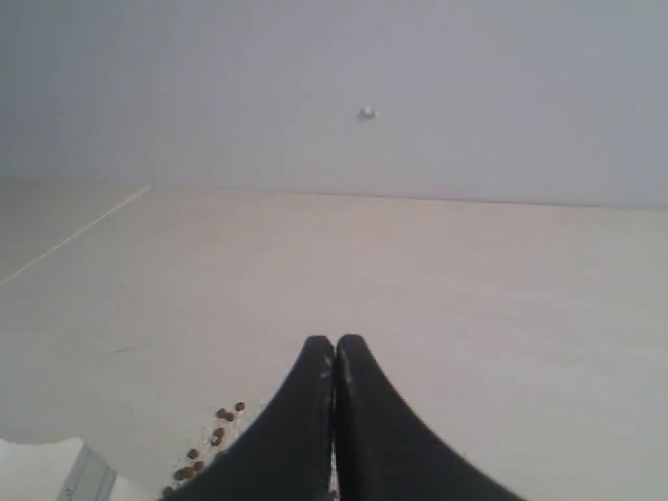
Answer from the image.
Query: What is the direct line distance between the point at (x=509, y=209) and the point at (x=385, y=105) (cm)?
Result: 19.3 cm
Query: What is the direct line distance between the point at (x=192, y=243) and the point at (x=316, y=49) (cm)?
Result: 32.0 cm
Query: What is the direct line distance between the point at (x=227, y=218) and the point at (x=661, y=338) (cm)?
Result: 57.5 cm
